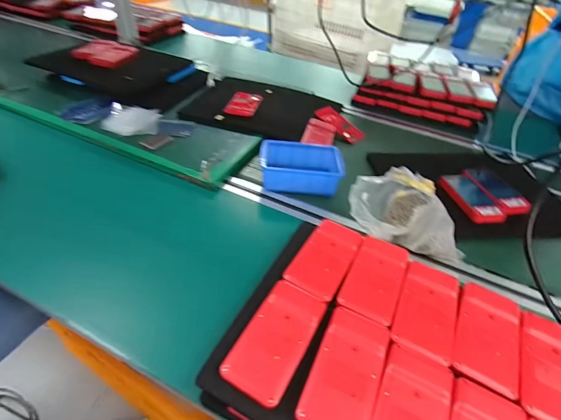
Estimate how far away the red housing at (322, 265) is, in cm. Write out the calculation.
Endpoints: (342, 225), (304, 291)
Actual size ≈ 9.6 cm
Apparent size = √((342 - 304)² + (291 - 225)²) = 76 px
Focal length ≈ 310 px
Depth = focal length × actual size / apparent size = 310 × 9.6 / 76 = 39.2 cm
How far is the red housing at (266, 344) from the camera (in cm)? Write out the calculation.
Endpoints: (305, 291), (245, 393)
Actual size ≈ 12.2 cm
Apparent size = √((305 - 245)² + (393 - 291)²) = 118 px
Depth = focal length × actual size / apparent size = 310 × 12.2 / 118 = 32.1 cm
